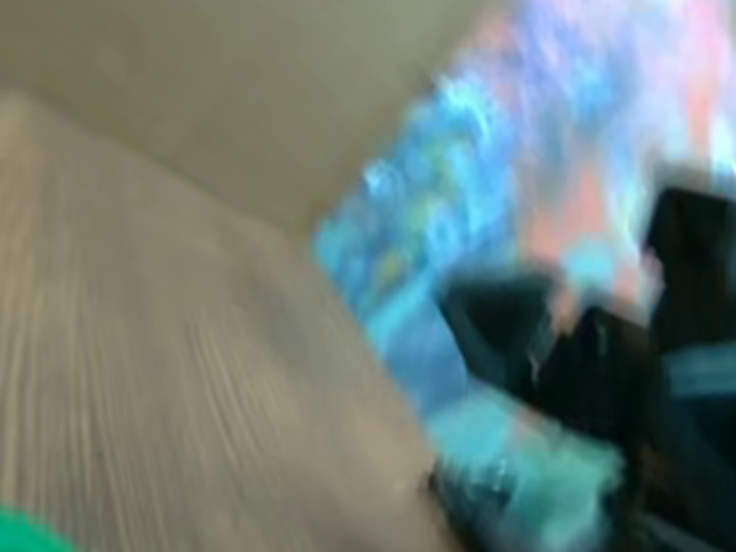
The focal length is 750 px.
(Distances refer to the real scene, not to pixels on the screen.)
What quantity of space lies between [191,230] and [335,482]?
0.309m

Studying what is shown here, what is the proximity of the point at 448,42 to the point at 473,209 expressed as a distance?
0.794 ft

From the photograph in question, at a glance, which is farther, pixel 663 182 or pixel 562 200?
pixel 562 200

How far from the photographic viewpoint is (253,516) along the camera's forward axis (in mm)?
406

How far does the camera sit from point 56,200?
0.556m

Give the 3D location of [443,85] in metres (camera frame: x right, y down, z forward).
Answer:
(0.085, -0.224, 0.901)

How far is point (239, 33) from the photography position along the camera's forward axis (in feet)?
2.495

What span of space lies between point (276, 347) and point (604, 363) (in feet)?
1.018

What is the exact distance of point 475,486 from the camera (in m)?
0.581

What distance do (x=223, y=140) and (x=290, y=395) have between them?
0.368 meters

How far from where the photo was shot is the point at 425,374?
1175mm

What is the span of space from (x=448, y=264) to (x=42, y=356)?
2.417 feet

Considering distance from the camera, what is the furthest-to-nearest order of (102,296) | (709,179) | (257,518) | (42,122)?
(42,122)
(102,296)
(257,518)
(709,179)

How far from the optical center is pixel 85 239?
1.768 ft

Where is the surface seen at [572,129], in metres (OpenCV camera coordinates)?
(0.259, -0.190, 1.019)

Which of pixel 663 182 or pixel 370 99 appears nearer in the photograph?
pixel 663 182

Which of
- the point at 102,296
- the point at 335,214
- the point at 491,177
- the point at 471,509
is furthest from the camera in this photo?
the point at 491,177

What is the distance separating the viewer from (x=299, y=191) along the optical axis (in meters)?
0.896

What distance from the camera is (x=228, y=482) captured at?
415 mm

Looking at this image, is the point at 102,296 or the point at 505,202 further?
the point at 505,202

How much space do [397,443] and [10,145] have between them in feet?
1.322

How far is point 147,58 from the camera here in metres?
0.732

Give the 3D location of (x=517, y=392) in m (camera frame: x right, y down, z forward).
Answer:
(0.068, 0.055, 0.362)
